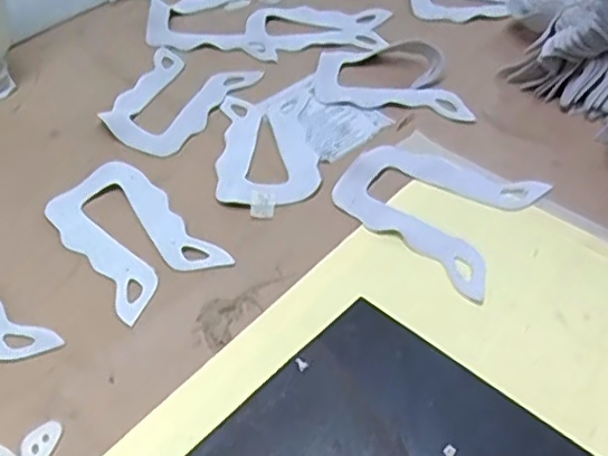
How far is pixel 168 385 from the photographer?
0.38 m

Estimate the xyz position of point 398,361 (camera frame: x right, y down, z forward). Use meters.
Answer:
(0.049, 0.070, 0.367)

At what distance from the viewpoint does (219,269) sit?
1.408 ft

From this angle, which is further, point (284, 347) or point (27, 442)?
point (284, 347)

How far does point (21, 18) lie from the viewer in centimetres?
62.9

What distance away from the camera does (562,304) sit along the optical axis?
1.362 feet

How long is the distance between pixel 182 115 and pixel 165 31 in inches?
4.92

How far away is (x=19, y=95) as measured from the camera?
0.56m

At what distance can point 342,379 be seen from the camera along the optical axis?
357mm

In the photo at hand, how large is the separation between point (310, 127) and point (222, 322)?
7.26 inches

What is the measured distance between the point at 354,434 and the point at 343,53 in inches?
13.77

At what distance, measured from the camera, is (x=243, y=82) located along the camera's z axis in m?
0.56

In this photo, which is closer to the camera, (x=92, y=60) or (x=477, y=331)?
(x=477, y=331)

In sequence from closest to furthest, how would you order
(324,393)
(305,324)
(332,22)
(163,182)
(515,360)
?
(324,393) < (515,360) < (305,324) < (163,182) < (332,22)

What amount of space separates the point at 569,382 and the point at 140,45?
0.44 metres

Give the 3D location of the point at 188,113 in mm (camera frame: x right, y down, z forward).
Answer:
(-89, -89, 531)

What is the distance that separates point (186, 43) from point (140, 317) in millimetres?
293

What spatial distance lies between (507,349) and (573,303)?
5.2 centimetres

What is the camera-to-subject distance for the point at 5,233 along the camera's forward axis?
449mm

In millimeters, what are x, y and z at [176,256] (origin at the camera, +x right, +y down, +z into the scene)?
(-81, 18, 437)

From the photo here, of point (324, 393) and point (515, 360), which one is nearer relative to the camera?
point (324, 393)

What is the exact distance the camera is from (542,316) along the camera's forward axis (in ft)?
1.34

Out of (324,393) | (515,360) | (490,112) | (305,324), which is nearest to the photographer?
(324,393)
